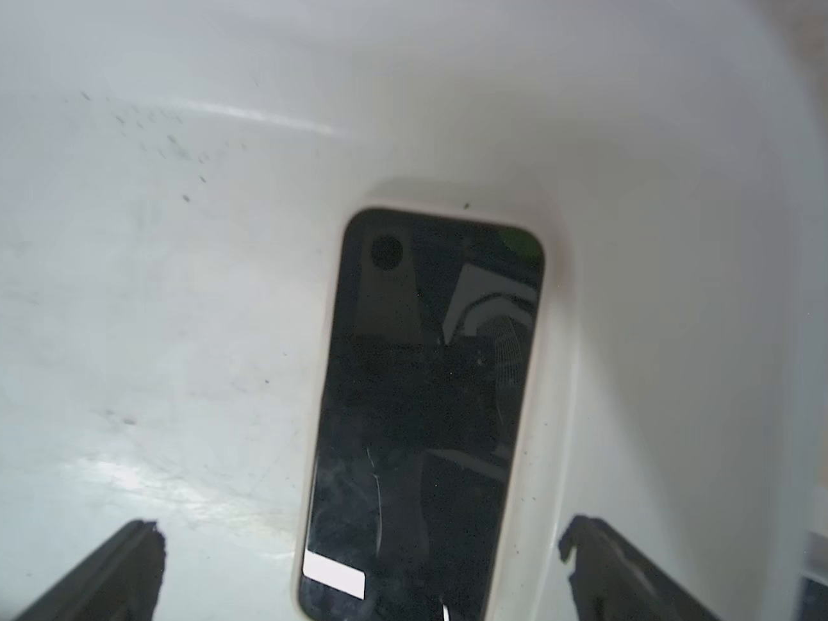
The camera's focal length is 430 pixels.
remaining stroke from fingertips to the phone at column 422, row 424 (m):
0.060
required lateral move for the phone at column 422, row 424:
right
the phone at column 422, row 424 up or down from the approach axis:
down
